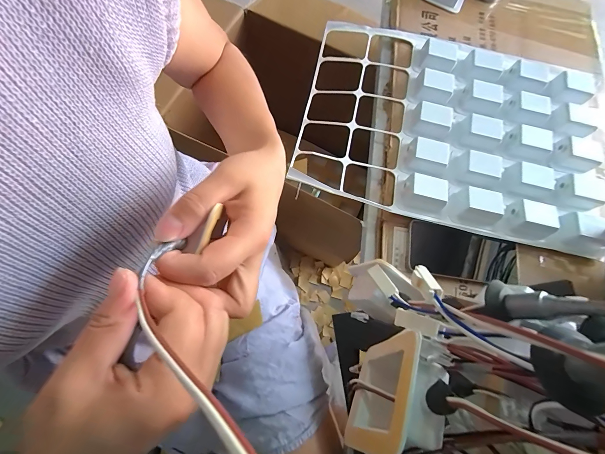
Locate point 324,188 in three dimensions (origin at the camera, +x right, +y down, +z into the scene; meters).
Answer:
(0.032, -0.055, 0.415)

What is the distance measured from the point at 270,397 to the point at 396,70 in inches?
21.80

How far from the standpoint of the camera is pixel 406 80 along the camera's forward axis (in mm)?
515

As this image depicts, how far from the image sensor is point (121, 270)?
159mm

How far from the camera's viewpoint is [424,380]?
160 millimetres

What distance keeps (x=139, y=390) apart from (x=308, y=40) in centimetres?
77.1

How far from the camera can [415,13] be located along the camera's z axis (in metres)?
0.560

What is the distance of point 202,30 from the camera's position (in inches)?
11.50

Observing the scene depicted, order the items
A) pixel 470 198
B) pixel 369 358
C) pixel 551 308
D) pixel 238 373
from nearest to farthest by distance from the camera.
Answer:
pixel 551 308 → pixel 369 358 → pixel 238 373 → pixel 470 198

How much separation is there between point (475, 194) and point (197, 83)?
0.406 meters

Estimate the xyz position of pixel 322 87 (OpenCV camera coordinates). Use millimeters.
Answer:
(35, -247, 510)

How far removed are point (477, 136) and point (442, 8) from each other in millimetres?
293

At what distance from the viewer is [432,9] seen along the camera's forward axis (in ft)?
1.832

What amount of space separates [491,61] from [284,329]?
563mm

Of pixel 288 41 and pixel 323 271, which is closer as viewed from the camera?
pixel 288 41

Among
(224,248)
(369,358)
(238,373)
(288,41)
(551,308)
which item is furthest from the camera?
(288,41)

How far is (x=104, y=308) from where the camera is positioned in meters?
0.152

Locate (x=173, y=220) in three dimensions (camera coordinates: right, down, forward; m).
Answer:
(-0.082, -0.004, 0.183)

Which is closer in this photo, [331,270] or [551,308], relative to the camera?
[551,308]

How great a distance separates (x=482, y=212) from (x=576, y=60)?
413 millimetres

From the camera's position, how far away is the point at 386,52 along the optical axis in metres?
0.529

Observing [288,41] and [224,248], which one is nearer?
[224,248]

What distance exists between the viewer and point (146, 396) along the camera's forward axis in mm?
136
